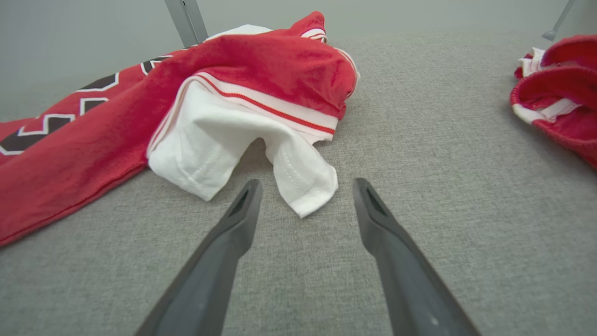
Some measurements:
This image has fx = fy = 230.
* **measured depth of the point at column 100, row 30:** 56.3 centimetres.
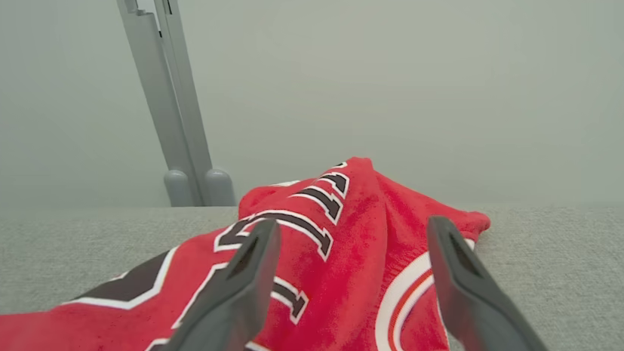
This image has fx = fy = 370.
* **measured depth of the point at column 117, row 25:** 50.2 centimetres.
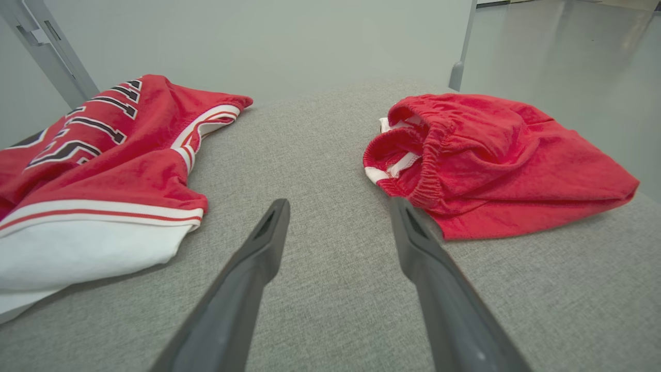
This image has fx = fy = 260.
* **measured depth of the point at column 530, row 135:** 20.3 centimetres.
